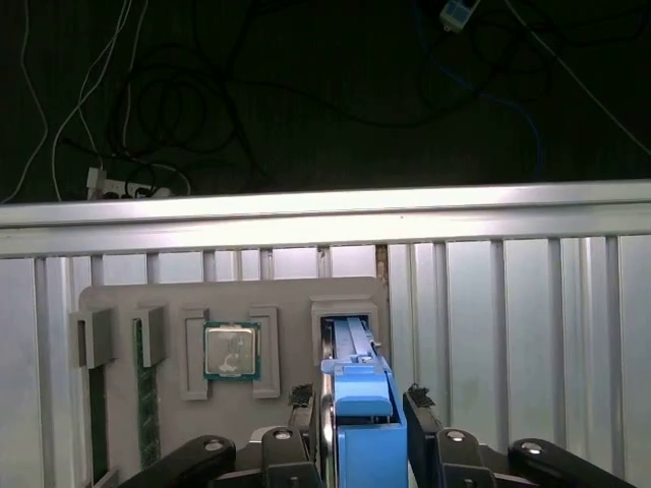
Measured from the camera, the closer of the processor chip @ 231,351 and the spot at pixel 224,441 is the spot at pixel 224,441.
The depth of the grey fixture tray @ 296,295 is 10.7 inches.
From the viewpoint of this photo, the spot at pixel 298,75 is 43.3 inches away.
